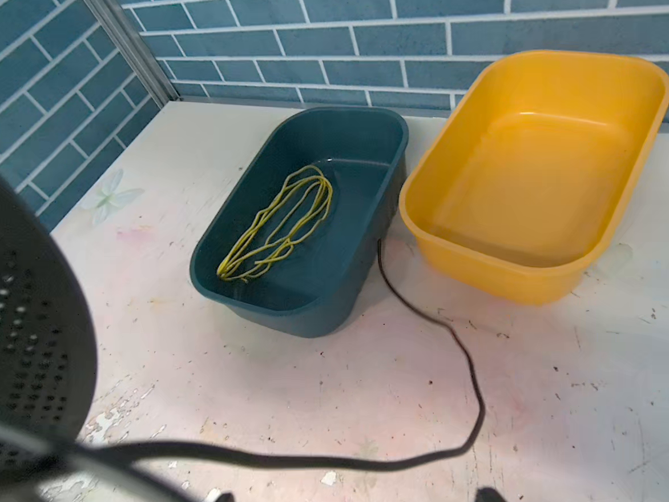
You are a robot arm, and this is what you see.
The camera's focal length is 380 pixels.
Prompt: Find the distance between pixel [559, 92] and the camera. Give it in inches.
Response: 15.9 in

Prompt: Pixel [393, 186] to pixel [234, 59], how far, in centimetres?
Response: 41.6 cm

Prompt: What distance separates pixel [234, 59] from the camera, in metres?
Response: 0.653 m

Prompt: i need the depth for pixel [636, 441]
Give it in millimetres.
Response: 239 mm

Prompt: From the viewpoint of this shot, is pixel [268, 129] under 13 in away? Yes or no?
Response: No

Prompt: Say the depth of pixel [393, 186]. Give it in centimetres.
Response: 37.8 cm

